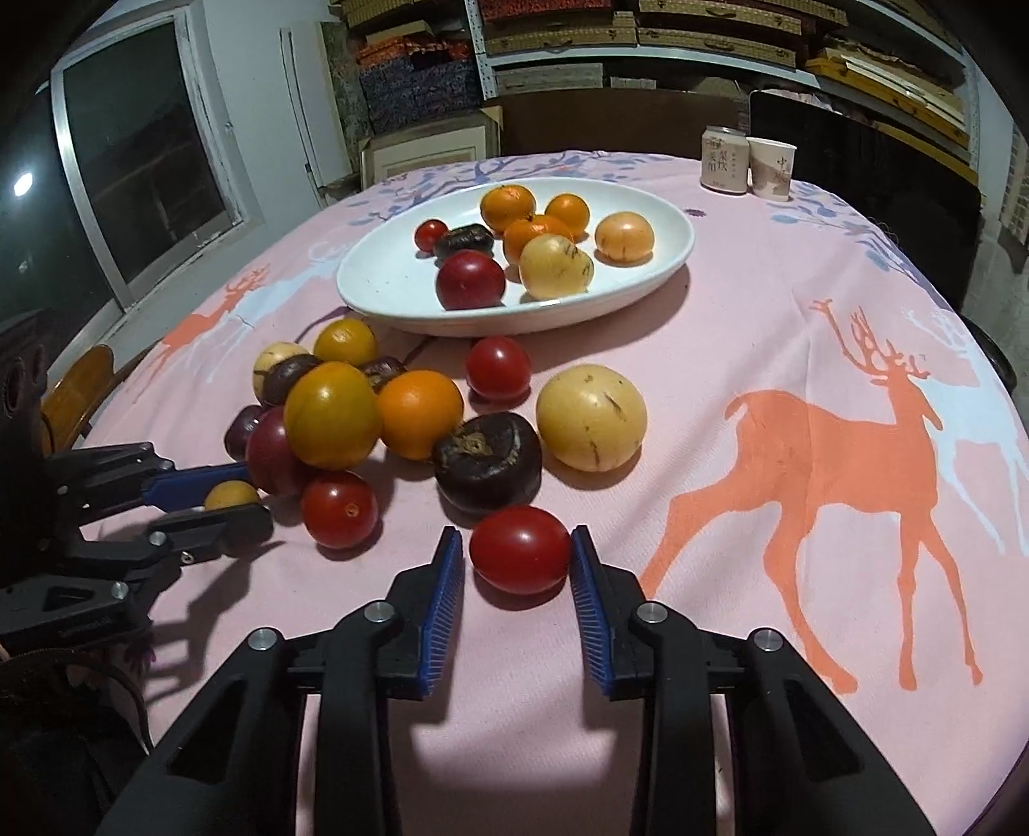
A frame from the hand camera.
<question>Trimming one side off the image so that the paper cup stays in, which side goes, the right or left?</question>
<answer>left</answer>
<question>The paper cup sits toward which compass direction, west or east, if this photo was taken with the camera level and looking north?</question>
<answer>east</answer>
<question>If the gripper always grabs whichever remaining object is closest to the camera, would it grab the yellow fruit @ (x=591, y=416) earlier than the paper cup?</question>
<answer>yes</answer>
